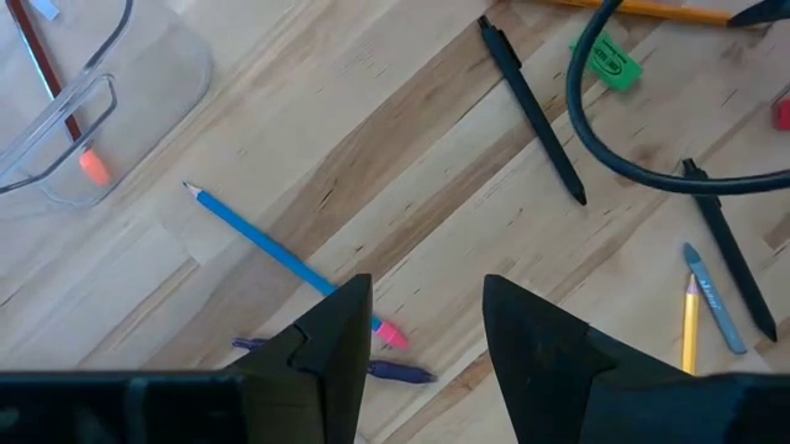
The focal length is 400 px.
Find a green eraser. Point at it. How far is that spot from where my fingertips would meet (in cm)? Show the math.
Where the fingertips would meet: pixel (435, 295), depth ~ 11.0 cm
Green eraser: pixel (610, 62), depth ~ 27.4 cm
Forward = object depth - fingertip depth = 27.4 - 11.0 = 16.4 cm
Right of the fingertips ~ 13.7 cm
Down from the fingertips ~ -13.2 cm
Distance = sqrt(forward**2 + right**2 + down**2) = sqrt(16.4**2 + 13.7**2 + (-13.2)**2) = 25.1 cm
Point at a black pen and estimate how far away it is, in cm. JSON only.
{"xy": [500, 48], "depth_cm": 27.1}
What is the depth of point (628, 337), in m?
0.290
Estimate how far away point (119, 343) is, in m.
0.279
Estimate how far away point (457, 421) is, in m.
0.289
